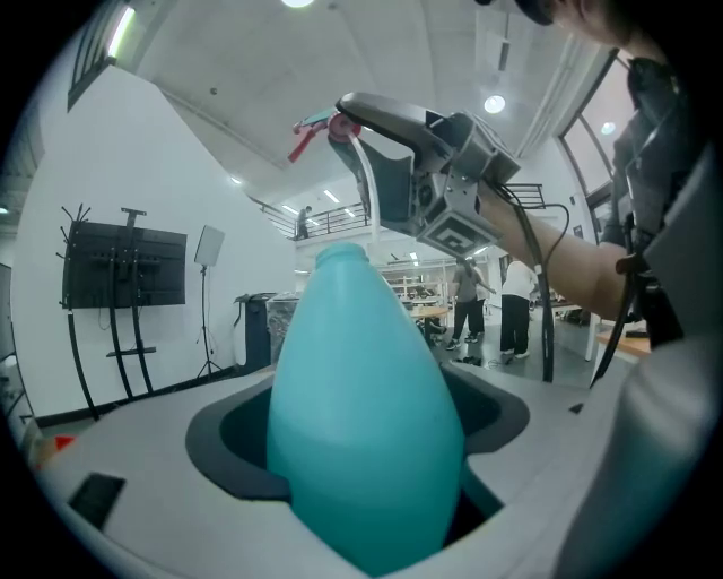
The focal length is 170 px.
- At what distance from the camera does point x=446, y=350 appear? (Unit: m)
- 2.27 m
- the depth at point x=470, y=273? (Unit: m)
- 2.18 m
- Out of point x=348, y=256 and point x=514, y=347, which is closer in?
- Point x=348, y=256
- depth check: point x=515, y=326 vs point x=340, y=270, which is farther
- Point x=515, y=326
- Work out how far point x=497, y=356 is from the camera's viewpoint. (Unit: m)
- 1.72 m
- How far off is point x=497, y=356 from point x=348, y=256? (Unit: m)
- 2.51 m
